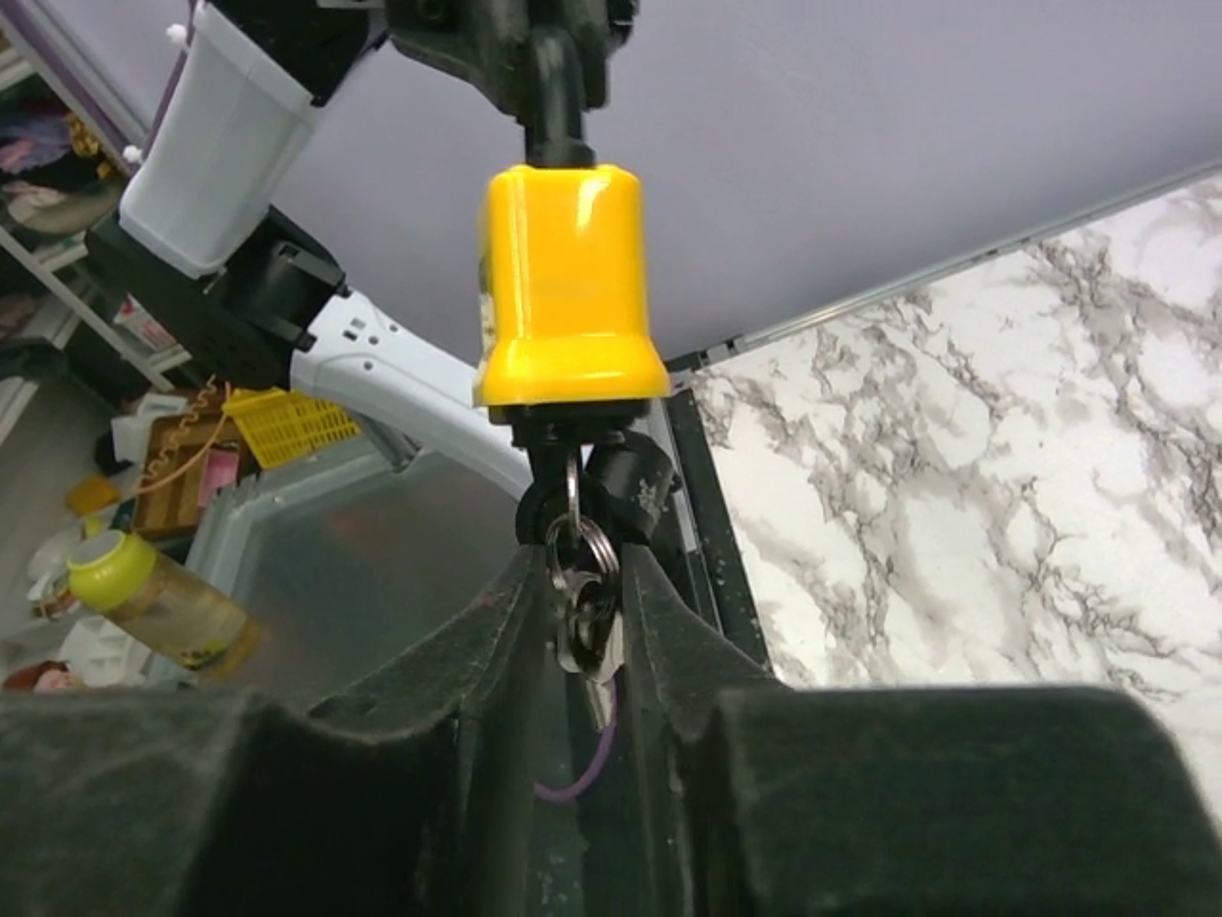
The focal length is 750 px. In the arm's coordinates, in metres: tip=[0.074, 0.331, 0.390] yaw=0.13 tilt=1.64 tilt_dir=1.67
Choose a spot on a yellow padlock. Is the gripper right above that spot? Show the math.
Yellow padlock: pixel (562, 258)
Where the gripper would land: below the image
Gap right in the image ≈ 0.022 m
Gap up in the image ≈ 0.002 m
Image right, in the arm's axes = (cos(yaw), sin(yaw)) = (cos(0.13), sin(0.13)) = (0.992, 0.130)
Image up, in the arm's axes = (-sin(yaw), cos(yaw)) = (-0.130, 0.992)
Move = gap right * image right + gap up * image up = 0.022 * (0.992, 0.130) + 0.002 * (-0.130, 0.992) = (0.022, 0.005) m
Goal = tip + move = (0.074, 0.331) + (0.022, 0.005) = (0.096, 0.336) m
Length of the move = sqrt(0.022^2 + 0.005^2) = 0.023 m
Lined up (within 0.02 m)? 0.023 >= 0.02, so no
